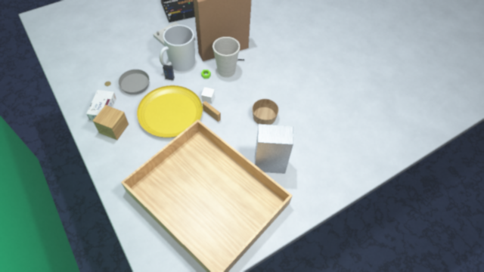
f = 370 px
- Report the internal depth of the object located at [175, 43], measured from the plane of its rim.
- 103 mm
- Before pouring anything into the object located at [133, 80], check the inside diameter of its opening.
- 86 mm
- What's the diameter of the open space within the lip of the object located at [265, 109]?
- 70 mm
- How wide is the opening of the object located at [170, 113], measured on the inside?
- 177 mm
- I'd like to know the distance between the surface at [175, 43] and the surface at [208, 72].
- 136 mm
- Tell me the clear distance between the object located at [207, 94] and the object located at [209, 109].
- 20 mm
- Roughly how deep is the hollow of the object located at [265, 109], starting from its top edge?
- 33 mm
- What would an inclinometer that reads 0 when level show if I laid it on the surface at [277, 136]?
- 0 deg
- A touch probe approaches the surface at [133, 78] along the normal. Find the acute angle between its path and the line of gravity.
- 1 deg
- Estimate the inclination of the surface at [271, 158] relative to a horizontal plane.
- 90 deg
